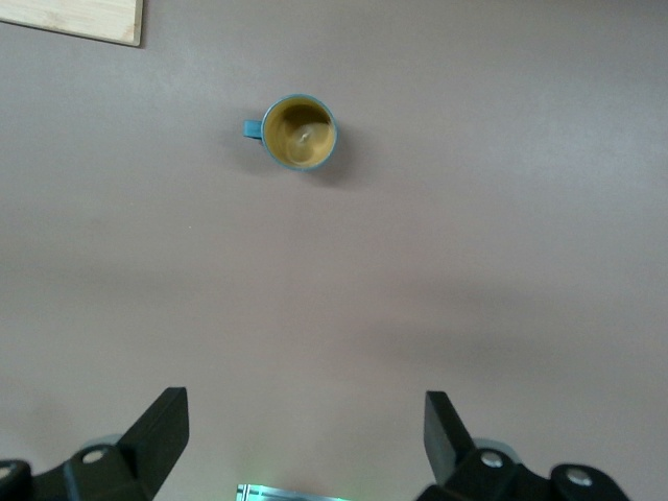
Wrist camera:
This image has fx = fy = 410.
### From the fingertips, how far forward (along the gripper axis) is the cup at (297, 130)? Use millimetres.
~390 mm

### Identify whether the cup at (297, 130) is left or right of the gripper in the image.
left

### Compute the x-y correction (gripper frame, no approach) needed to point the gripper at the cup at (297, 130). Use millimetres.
36 mm to the left, then 175 mm up

